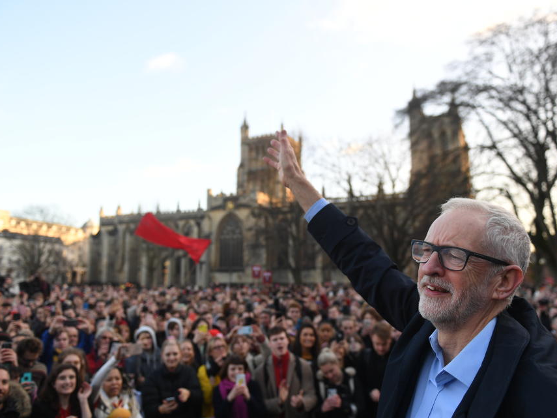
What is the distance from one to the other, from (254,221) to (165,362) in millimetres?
43721

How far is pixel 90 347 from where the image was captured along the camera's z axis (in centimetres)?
742

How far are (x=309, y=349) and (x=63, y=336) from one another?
3255mm

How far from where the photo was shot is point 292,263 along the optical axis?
46607 millimetres

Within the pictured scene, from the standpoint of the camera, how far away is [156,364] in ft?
20.0

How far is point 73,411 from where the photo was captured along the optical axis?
4.08 meters

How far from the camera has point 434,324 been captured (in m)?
1.66

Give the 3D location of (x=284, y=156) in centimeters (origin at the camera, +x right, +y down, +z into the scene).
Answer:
(3, -28, 253)

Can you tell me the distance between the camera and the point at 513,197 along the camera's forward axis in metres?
19.8

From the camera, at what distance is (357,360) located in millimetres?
5532

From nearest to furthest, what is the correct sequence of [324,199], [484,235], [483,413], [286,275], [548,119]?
[483,413], [484,235], [324,199], [548,119], [286,275]

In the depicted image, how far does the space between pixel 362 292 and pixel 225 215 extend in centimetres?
5056

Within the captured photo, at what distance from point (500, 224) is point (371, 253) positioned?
697mm

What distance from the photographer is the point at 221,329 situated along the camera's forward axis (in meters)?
8.73

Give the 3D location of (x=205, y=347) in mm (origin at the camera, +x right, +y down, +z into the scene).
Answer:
(-1096, 2074, 7104)

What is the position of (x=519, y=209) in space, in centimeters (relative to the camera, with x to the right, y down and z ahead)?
(1063, 0, 2100)

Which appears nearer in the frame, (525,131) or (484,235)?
(484,235)

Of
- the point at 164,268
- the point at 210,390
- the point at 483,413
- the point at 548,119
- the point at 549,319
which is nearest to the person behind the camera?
the point at 483,413

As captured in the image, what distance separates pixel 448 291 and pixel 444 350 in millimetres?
222

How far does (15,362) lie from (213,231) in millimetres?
48511

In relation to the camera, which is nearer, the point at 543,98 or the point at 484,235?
the point at 484,235

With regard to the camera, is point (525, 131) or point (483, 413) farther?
point (525, 131)

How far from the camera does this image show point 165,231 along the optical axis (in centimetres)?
1910
